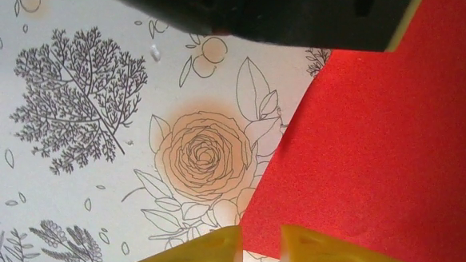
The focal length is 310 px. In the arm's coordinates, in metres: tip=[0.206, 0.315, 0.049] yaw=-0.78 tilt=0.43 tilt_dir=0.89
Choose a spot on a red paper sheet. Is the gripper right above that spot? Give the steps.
Red paper sheet: pixel (392, 161)
Where the gripper would land: (265, 206)
Gap right in the image ≈ 0.052 m
Gap up in the image ≈ 0.018 m
Image right, in the arm's axes = (cos(yaw), sin(yaw)) = (cos(-0.78), sin(-0.78)) = (0.711, -0.703)
Image up, in the arm's axes = (-sin(yaw), cos(yaw)) = (0.703, 0.711)
Move = gap right · image right + gap up · image up = 0.052 · (0.711, -0.703) + 0.018 · (0.703, 0.711) = (0.050, -0.024) m
Target = tip + move = (0.206, 0.315) + (0.050, -0.024) = (0.256, 0.291) m
Distance to move = √(0.050² + (-0.024)²) = 0.055 m
Lined up (within 0.02 m)? 0.055 ≥ 0.02, so no
